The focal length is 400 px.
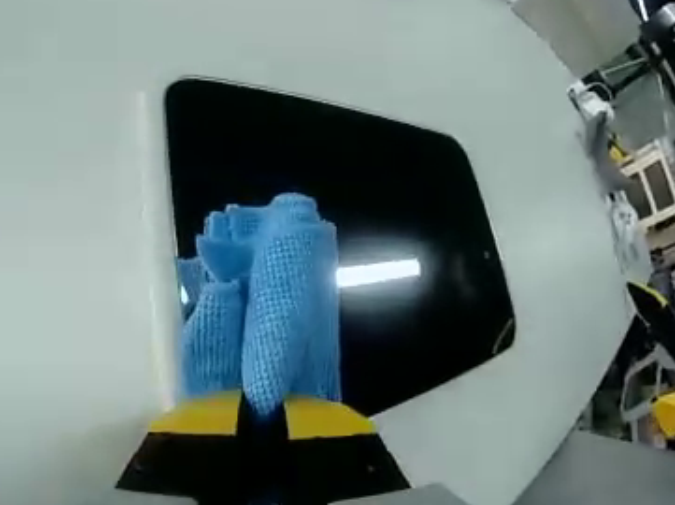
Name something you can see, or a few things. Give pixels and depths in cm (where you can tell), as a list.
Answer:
- mirror (387, 225)
- cloth (266, 300): 12.2 cm

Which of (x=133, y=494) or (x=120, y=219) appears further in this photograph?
(x=120, y=219)

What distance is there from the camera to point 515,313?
0.288m

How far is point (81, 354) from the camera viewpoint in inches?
4.18

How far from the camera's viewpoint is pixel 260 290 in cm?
12.4

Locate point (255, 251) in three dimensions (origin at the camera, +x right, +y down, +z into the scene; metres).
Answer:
(-0.028, 0.000, 0.134)

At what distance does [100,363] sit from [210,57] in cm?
15.1

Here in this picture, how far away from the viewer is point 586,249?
19.31 inches

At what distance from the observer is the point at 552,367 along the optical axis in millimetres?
314

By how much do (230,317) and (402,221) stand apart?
125mm

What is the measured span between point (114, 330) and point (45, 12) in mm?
152

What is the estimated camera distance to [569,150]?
62.0cm

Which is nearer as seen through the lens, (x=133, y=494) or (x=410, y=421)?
(x=133, y=494)

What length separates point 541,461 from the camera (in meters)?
0.268

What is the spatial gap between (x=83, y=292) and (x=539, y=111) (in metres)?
0.664

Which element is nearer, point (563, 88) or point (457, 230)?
point (457, 230)

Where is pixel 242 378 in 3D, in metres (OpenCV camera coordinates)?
(-0.028, 0.039, 0.114)

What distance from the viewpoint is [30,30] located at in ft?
0.377
